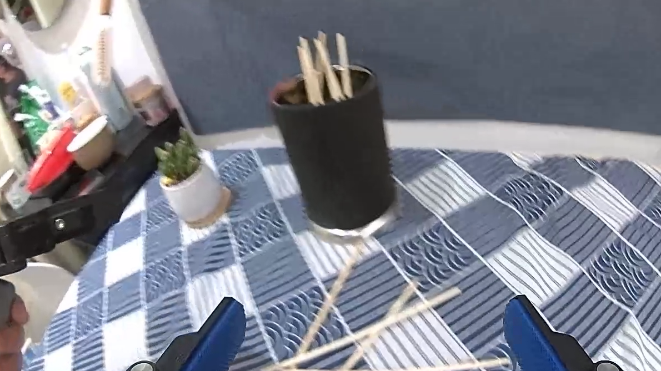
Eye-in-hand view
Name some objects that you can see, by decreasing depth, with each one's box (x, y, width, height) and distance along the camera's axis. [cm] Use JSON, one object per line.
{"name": "beige bowl", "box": [68, 116, 47, 55], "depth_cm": 48.0}
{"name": "small potted succulent", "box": [156, 129, 75, 97], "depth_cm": 39.9}
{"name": "wooden stick", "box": [297, 37, 27, 68], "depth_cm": 34.7}
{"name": "wooden stick", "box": [314, 32, 30, 69], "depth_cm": 34.3}
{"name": "black cylindrical cup", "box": [271, 67, 125, 169], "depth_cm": 30.6}

